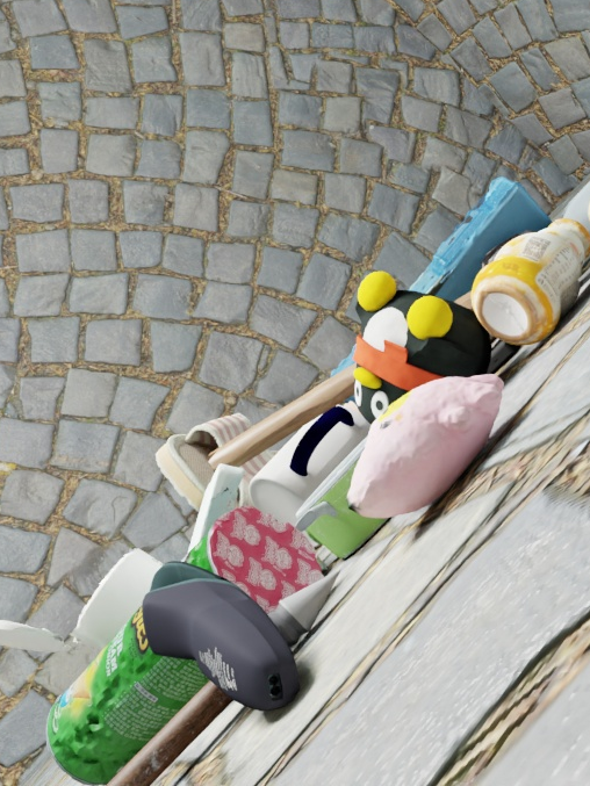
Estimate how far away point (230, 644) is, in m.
0.47
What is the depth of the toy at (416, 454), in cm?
54.4
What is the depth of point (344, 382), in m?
0.81
